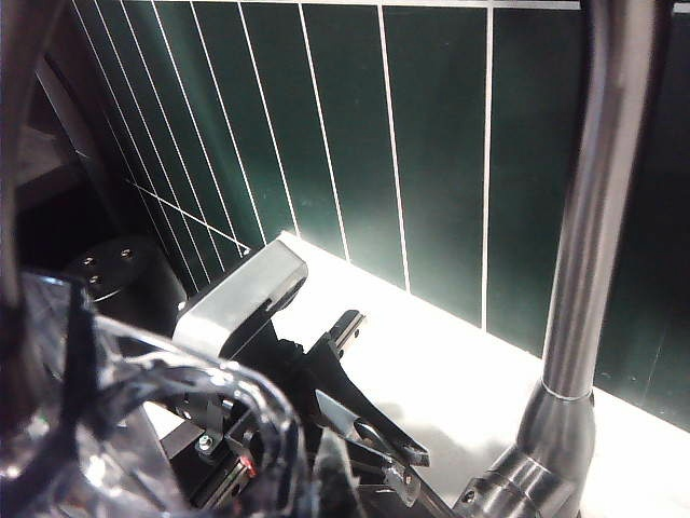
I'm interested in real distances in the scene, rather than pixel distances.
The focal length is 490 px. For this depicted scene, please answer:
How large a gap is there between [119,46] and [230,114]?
0.758 feet

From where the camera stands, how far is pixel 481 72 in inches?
10.73

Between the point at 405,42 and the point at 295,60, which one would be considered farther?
the point at 295,60

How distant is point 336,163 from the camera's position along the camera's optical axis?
0.41 metres

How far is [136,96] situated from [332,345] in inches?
20.76

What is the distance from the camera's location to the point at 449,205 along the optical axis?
0.34 meters

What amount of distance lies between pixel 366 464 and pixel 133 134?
2.164 feet

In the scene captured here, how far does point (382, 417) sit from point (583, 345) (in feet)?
0.35

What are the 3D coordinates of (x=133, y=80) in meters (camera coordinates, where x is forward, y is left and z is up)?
(0.636, 0.282, 0.228)

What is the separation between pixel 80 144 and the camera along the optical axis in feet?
2.86

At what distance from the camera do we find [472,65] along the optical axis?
27.4 cm

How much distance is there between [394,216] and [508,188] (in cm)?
11.3

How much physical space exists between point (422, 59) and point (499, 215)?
4.24 inches

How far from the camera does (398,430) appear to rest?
255 millimetres

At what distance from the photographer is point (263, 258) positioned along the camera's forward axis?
0.762 ft

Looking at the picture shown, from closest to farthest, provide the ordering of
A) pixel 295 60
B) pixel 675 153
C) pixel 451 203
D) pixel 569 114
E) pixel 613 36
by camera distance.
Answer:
pixel 613 36 < pixel 675 153 < pixel 569 114 < pixel 451 203 < pixel 295 60

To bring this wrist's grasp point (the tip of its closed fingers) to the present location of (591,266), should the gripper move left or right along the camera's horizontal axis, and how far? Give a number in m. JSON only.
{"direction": "right", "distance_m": 0.099}

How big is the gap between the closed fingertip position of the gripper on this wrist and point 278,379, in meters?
0.20

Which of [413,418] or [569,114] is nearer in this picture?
[569,114]

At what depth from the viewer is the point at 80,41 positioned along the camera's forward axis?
27.43 inches

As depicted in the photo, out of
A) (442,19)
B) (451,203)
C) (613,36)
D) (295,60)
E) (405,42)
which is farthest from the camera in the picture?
(295,60)

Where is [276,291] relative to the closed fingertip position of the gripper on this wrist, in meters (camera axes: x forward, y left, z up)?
(0.135, 0.026, 0.021)

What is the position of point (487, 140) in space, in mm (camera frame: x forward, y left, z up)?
(292, -81, 69)

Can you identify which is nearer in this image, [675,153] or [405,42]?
[675,153]

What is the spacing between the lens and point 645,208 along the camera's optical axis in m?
0.25

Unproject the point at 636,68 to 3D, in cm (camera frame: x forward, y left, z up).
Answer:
(13.9, -8.1, 5.3)

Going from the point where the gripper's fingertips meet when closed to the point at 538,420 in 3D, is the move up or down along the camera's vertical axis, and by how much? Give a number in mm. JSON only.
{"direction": "down", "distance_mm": 47}
